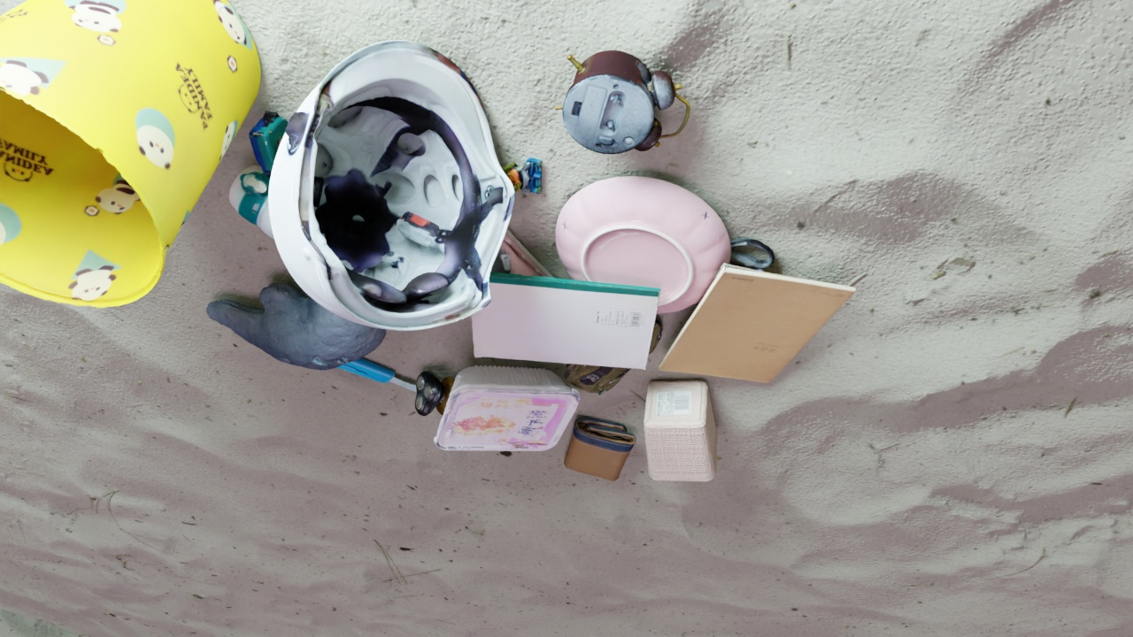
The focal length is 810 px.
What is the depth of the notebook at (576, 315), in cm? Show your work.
Endpoints: (471, 316), (652, 332)
Real span ≈ 20.8 cm
Span in the image = √((652 - 471)² + (332 - 316)²) = 182 px
Distance from the camera = focal length · real span / span in the image = 810 · 20.8 / 182 = 92.6 cm
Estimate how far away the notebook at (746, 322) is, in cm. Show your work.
Endpoints: (660, 369), (853, 287)
Real span ≈ 24.0 cm
Span in the image = √((853 - 660)² + (369 - 287)²) = 210 px
Distance from the camera = focal length · real span / span in the image = 810 · 24.0 / 210 = 92.6 cm
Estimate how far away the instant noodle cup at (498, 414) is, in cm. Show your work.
Endpoints: (444, 407), (575, 411)
Real span ≈ 17.3 cm
Span in the image = √((575 - 444)² + (411 - 407)²) = 131 px
Distance from the camera = focal length · real span / span in the image = 810 · 17.3 / 131 = 107.0 cm
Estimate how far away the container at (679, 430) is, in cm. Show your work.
Endpoints: (679, 380), (679, 481)
Real span ≈ 13.4 cm
Span in the image = 481 - 380 = 101 px
Distance from the camera = focal length · real span / span in the image = 810 · 13.4 / 101 = 107.5 cm
